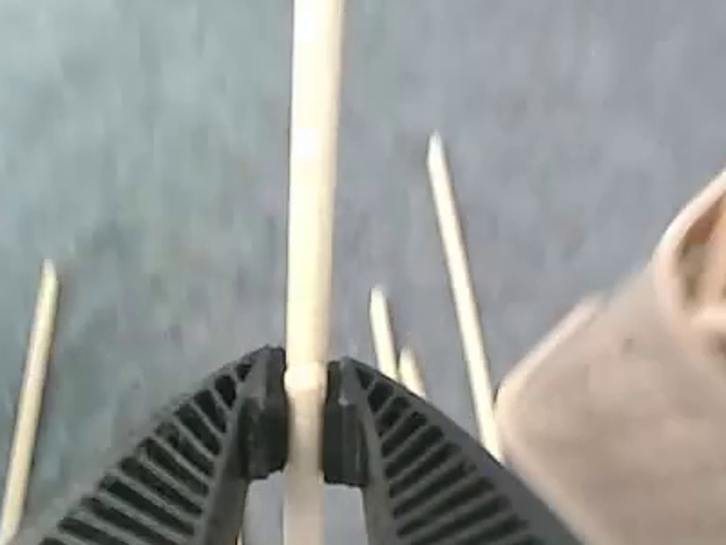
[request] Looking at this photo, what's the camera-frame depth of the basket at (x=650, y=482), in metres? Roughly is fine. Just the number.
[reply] 0.21
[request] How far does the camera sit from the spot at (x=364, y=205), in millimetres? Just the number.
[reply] 330
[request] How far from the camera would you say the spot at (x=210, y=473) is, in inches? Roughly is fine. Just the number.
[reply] 4
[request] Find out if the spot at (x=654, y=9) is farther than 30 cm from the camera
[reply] Yes
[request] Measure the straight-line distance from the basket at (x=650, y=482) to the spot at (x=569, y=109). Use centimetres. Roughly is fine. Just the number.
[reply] 19
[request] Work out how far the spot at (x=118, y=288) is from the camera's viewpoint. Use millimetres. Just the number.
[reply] 313
